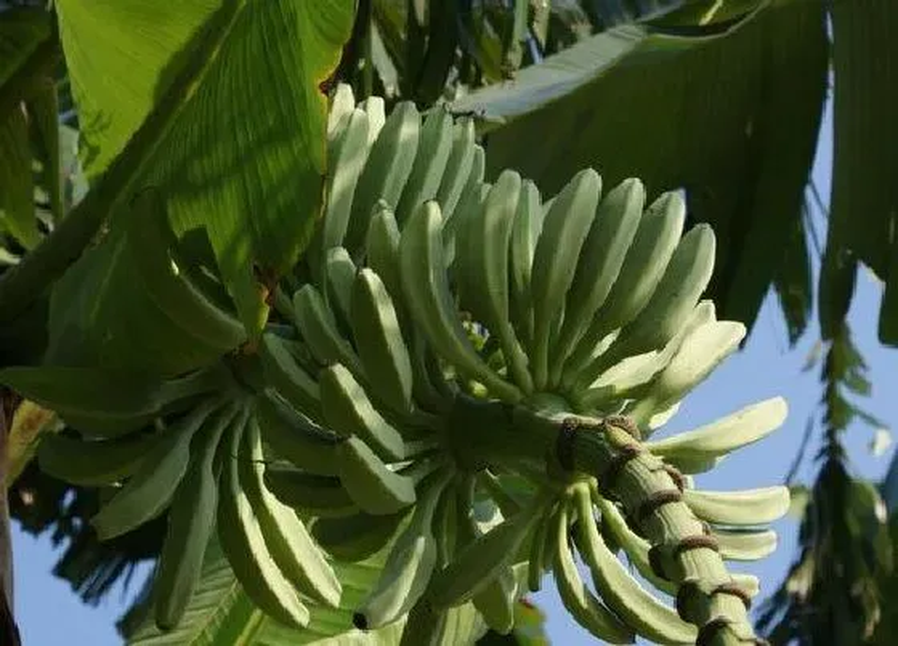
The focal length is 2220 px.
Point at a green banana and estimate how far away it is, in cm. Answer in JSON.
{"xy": [190, 524], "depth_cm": 157.4}
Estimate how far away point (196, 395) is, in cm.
165.5
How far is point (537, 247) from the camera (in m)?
1.517
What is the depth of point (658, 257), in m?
1.526
